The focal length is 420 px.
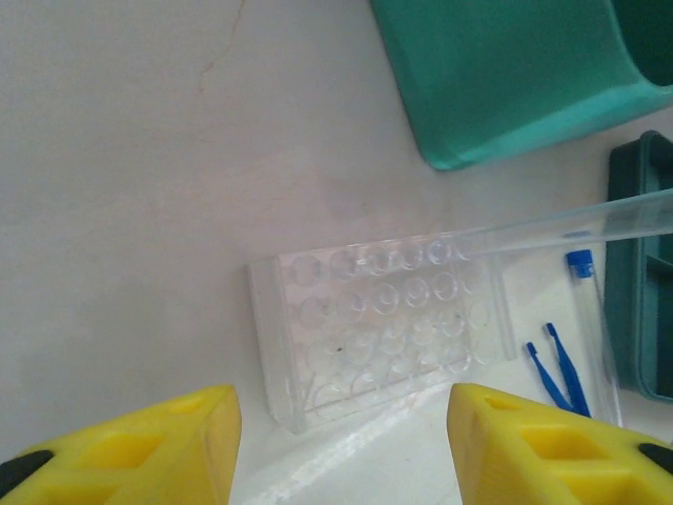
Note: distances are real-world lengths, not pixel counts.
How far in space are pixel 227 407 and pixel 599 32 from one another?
6.94 inches

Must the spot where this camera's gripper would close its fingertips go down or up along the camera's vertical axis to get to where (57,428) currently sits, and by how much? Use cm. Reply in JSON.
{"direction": "down", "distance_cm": 3.2}

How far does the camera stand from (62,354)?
0.17 metres

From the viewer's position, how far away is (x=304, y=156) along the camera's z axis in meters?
0.22

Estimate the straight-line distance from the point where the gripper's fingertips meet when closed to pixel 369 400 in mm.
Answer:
138

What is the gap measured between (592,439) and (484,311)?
7.79 inches

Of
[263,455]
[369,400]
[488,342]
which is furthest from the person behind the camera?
[488,342]

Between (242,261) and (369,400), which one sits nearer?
(242,261)

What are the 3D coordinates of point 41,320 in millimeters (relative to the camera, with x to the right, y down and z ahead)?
(-118, 27, 164)

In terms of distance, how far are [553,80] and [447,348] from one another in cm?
14.6

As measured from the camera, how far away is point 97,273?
0.17m

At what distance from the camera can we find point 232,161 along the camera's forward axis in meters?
0.21

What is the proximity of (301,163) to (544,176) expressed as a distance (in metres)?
0.20

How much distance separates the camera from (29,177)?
168mm

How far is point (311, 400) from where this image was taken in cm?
20.7

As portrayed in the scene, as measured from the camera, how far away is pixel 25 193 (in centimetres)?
16.6

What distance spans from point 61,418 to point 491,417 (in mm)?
168

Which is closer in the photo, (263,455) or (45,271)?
(45,271)

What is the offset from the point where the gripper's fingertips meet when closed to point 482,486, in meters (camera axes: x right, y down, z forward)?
(0.025, 0.007, -0.020)

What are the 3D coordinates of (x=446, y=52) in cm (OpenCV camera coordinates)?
(5.7, -10.4, 21.4)

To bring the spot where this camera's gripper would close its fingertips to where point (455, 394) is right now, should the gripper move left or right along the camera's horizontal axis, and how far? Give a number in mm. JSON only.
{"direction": "right", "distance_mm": 24}

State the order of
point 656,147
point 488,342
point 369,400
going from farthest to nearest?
point 656,147 → point 488,342 → point 369,400

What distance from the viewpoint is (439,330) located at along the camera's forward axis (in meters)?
0.23

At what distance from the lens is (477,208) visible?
276 mm

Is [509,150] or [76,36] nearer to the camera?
[76,36]

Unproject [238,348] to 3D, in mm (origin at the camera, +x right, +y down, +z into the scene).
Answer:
(-47, 46, 196)

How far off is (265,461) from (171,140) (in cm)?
15.8
